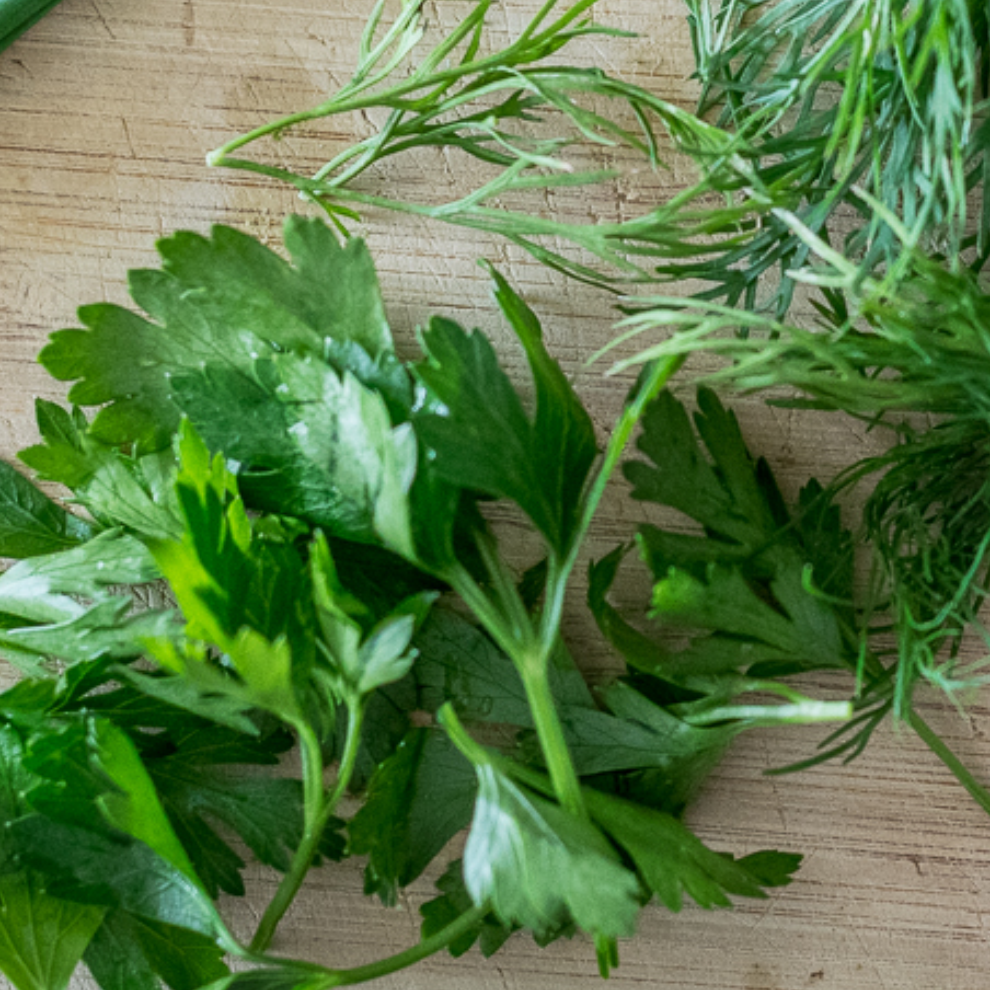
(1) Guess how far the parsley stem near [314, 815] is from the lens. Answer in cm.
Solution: About 19 cm from the camera.
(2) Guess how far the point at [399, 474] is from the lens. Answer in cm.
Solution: About 19 cm from the camera.
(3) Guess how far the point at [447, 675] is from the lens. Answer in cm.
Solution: About 20 cm from the camera.
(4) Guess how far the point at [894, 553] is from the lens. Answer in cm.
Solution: About 20 cm from the camera.
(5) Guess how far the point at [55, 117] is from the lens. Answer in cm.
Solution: About 21 cm from the camera.
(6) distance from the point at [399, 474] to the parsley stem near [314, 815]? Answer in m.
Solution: 0.03 m
